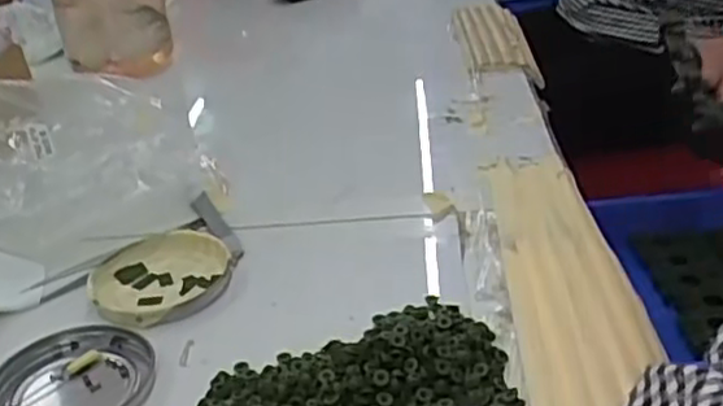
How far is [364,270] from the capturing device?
502 millimetres

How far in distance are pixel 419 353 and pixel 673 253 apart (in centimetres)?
84.4

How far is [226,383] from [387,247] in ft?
0.499

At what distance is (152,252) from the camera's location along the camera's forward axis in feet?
1.635

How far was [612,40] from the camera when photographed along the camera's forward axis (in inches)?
51.01

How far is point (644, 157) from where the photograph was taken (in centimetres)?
123.2

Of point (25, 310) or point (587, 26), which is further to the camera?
point (587, 26)

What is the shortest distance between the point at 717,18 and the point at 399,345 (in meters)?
0.953

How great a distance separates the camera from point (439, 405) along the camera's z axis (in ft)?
1.175

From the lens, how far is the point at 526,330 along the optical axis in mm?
399

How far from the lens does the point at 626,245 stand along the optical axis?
113.5cm

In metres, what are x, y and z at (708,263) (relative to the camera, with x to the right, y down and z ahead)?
(0.451, 0.080, 1.093)

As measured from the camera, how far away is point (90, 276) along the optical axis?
0.466 metres

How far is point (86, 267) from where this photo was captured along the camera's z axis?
485 millimetres

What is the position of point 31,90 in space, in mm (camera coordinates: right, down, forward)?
(-223, -76, 557)

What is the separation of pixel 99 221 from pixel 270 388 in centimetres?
22.2

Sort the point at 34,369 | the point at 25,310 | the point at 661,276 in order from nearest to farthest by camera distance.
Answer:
the point at 34,369 → the point at 25,310 → the point at 661,276

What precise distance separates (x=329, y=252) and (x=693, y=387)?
28.2 centimetres

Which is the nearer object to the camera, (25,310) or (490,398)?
(490,398)

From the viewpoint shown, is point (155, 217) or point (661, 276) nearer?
point (155, 217)

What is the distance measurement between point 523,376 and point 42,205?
312 mm

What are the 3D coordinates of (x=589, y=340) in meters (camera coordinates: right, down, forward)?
(0.109, 0.066, 0.399)

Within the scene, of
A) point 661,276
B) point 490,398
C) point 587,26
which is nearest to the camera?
point 490,398
